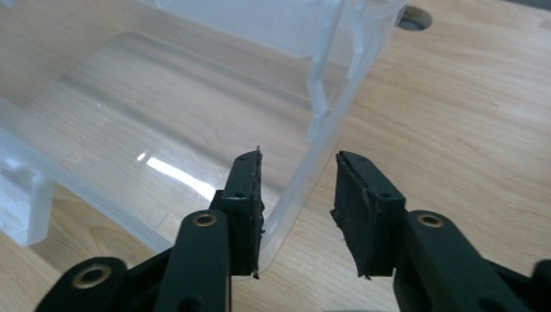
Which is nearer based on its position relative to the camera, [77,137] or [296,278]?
[296,278]

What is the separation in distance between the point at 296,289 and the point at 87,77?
1.024ft

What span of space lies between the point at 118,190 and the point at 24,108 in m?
0.161

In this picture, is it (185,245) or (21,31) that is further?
(21,31)

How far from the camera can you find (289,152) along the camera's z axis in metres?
0.254

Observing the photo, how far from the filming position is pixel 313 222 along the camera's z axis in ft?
0.726

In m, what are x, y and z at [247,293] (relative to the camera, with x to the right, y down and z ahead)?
(-0.019, 0.096, 0.197)

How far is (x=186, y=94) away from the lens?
0.295 m

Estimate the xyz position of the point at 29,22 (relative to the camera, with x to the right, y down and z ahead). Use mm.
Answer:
(-325, -176, 372)

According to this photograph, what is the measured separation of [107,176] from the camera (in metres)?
0.249

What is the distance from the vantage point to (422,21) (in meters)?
0.342

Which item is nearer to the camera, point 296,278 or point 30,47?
point 296,278

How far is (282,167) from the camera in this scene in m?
0.247

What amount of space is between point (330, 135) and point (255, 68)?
118 mm

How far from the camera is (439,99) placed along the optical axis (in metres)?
0.279

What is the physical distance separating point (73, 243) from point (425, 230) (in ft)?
0.828

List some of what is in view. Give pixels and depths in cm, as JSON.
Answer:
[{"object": "side wall", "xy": [306, 161], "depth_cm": 24.1}]

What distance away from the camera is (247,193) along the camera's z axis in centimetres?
7.8
